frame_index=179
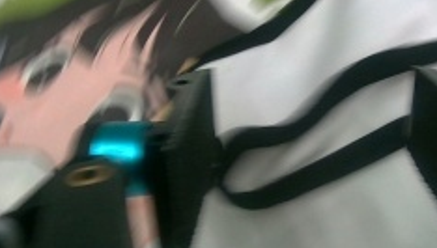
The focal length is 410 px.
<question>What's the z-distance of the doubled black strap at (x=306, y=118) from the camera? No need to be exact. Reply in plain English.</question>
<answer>Approximately 5 inches.</answer>
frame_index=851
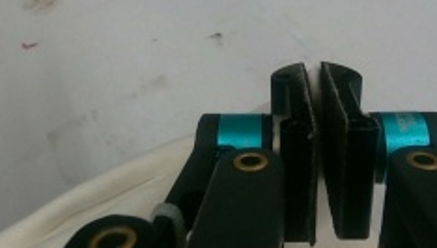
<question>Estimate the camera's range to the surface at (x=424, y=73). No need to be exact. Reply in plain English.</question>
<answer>I'd estimate 9 inches.</answer>
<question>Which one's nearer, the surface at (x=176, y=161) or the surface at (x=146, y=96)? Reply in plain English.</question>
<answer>Closer: the surface at (x=176, y=161)</answer>
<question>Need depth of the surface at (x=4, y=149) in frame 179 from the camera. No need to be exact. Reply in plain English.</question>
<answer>The camera is 6 inches from the surface at (x=4, y=149) in frame 179.</answer>
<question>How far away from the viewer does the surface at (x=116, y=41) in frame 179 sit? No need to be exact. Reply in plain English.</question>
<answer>7 inches.</answer>
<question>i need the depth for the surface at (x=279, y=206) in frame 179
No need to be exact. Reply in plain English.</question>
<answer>It's 5 inches away.</answer>
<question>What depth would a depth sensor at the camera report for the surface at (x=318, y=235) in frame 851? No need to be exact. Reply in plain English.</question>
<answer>I'd estimate 7 inches.</answer>
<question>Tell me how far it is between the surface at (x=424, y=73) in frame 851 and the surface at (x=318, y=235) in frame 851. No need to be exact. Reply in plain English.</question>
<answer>That's roughly 5 inches.</answer>
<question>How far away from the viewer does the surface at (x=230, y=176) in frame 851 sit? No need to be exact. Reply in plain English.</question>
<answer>I'd say 3 inches.</answer>
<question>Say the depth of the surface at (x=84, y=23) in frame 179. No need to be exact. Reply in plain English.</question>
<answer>7 inches, roughly.</answer>
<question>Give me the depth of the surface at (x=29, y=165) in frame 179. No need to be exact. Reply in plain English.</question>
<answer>The camera is 6 inches from the surface at (x=29, y=165) in frame 179.</answer>
